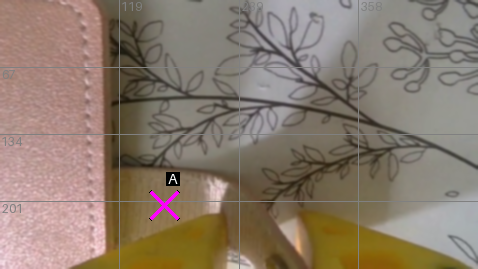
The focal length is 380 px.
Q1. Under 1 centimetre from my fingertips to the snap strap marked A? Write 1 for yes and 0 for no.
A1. 0

